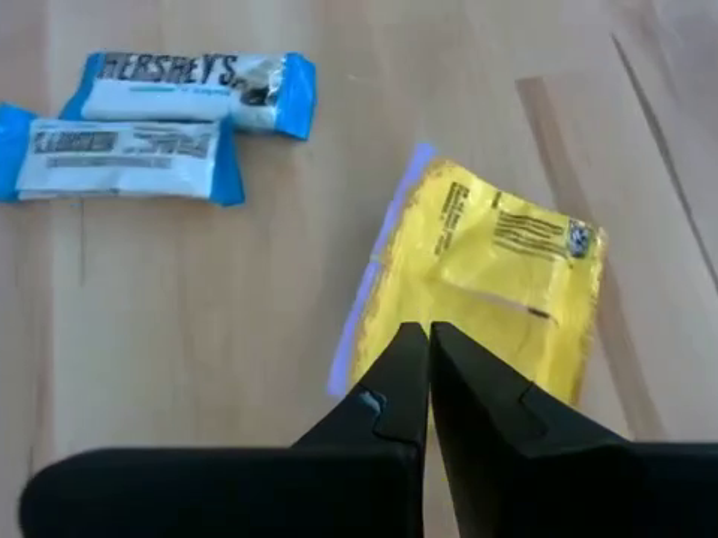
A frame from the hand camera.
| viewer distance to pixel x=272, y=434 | 16 centimetres. |
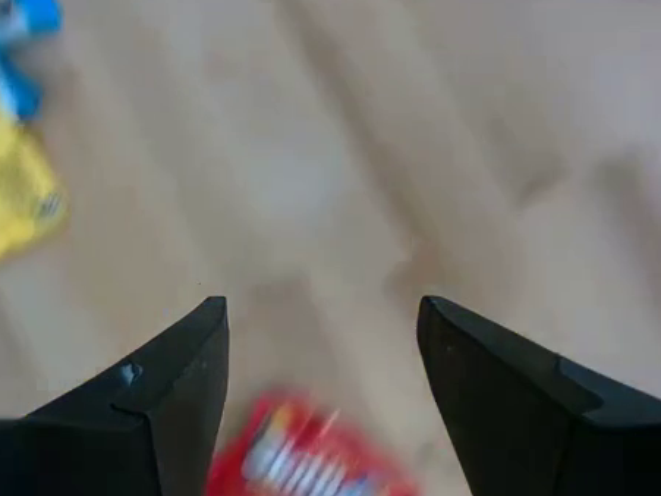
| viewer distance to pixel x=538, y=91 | 18 centimetres. |
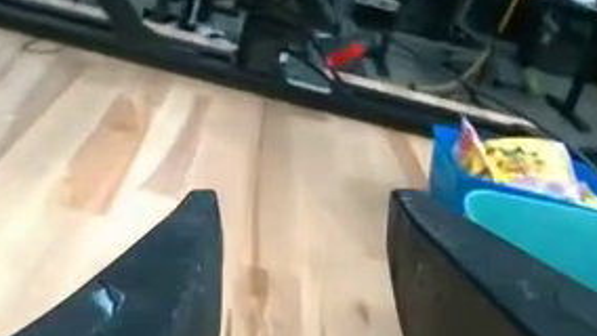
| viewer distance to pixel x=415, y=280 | 10 centimetres. |
